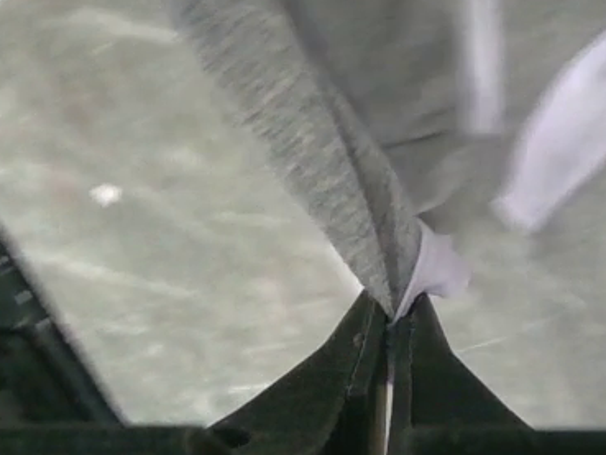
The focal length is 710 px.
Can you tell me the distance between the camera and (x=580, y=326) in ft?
0.896

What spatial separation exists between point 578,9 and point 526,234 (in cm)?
8.7

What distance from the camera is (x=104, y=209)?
33.9 centimetres

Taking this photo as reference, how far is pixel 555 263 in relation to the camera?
0.262 metres

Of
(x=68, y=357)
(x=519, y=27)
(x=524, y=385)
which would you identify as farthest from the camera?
(x=68, y=357)

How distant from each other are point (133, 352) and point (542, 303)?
8.53 inches

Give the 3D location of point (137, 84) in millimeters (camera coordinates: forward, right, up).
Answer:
(294, -64, 56)

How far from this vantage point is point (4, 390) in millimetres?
435

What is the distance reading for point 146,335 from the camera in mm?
377

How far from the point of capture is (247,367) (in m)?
0.362

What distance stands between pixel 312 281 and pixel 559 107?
0.440ft

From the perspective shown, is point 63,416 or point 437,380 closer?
point 437,380

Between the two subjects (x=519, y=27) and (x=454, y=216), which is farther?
(x=454, y=216)

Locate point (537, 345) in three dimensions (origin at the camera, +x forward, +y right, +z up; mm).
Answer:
(287, 98, -50)

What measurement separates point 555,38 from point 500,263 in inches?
3.64

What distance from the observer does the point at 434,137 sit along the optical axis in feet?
0.835

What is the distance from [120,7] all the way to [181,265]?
11.8 centimetres

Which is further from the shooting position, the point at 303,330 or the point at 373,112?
the point at 303,330

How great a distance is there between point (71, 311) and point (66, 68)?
0.453ft

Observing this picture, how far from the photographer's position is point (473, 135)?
24.7 centimetres

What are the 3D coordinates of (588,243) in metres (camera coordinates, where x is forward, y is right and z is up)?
(0.253, 0.106, -0.006)

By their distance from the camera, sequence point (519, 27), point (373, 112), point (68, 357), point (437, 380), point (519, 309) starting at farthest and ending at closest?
1. point (68, 357)
2. point (519, 309)
3. point (373, 112)
4. point (519, 27)
5. point (437, 380)

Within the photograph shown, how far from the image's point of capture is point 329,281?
312 millimetres
